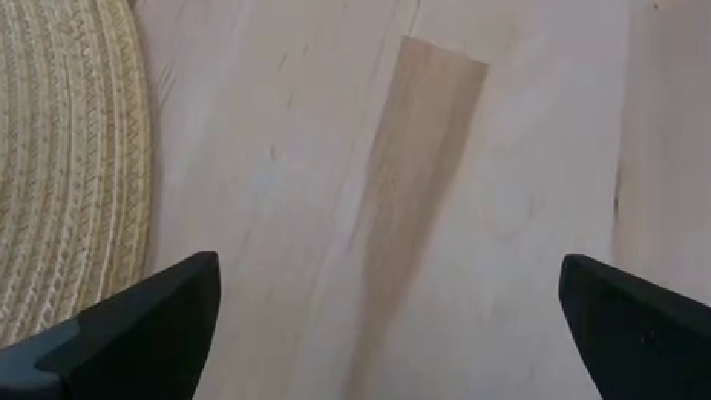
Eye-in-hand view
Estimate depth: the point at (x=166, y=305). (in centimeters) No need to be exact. 8 centimeters.
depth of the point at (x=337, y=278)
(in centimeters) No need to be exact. 14 centimeters.
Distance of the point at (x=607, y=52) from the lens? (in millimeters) 187 millimeters.
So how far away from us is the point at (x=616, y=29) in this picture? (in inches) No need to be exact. 8 inches.
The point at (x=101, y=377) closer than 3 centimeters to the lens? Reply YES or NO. NO.
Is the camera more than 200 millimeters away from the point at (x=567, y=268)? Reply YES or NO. NO.
